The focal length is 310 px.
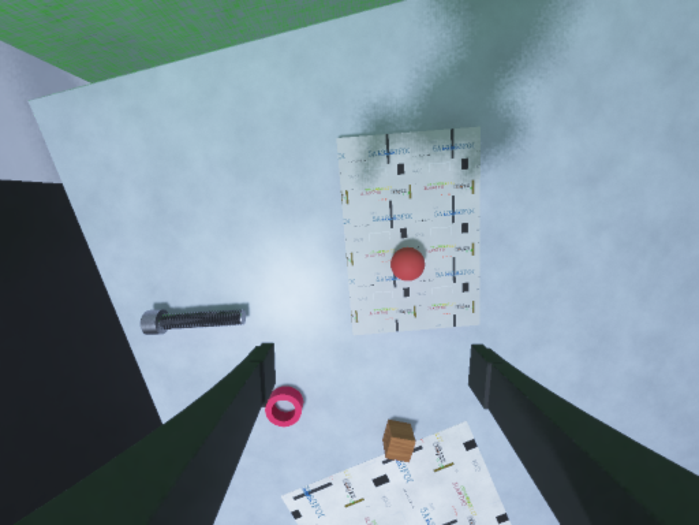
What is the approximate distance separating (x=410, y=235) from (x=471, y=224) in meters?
0.075

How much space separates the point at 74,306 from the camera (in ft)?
2.298

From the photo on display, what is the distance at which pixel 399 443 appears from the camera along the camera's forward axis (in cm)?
40.5

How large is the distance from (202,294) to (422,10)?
42.2 cm

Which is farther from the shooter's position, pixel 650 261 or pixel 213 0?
pixel 650 261

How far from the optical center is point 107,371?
74.4cm

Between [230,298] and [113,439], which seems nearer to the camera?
[230,298]

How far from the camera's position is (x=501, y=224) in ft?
1.265

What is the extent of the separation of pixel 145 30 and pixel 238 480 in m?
0.622

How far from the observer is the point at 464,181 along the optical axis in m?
0.361

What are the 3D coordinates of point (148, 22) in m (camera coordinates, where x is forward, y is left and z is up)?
(0.373, 0.245, 0.292)

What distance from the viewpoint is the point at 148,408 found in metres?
0.841

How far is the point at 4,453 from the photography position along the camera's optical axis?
0.516 metres

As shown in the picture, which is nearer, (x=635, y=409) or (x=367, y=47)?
(x=367, y=47)

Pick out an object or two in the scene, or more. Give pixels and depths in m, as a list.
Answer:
- bolt (189, 320): 0.377 m
- book (421, 213): 0.368 m
- block (399, 440): 0.404 m
- ball (407, 264): 0.339 m

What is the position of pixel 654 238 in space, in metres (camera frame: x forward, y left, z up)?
(0.393, -0.391, 0.031)

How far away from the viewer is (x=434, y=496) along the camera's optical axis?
1.520 ft

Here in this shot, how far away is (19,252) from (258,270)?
0.590 m
